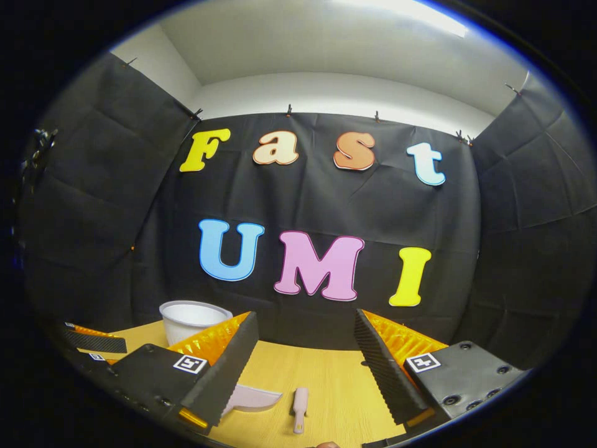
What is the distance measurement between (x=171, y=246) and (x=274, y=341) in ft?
1.749

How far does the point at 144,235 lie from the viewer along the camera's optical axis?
0.679 m

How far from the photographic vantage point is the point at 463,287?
0.449 meters

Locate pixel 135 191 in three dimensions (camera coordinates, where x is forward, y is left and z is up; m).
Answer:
(0.636, 0.709, 0.166)

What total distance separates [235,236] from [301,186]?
0.267 m

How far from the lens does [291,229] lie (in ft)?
1.879

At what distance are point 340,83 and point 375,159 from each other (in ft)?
1.938

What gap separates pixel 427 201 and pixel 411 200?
5.8 cm

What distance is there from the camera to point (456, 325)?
42.2 cm

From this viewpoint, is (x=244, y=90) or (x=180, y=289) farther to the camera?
(x=244, y=90)

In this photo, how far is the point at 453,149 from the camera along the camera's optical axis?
0.560 metres

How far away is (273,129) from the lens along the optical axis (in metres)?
0.678

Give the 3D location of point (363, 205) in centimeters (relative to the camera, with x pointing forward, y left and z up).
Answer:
(56.2, -19.1, 6.2)

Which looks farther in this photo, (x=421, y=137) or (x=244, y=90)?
(x=244, y=90)

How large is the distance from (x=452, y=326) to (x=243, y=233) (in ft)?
2.566

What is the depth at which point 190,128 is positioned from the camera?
82.2 centimetres

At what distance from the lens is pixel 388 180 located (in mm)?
569

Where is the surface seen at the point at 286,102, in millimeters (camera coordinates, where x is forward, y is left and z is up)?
(753, 60, 632)

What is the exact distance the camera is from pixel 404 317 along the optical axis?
0.467 m

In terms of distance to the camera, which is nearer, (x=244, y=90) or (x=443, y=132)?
(x=443, y=132)

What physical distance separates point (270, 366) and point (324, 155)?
710 mm
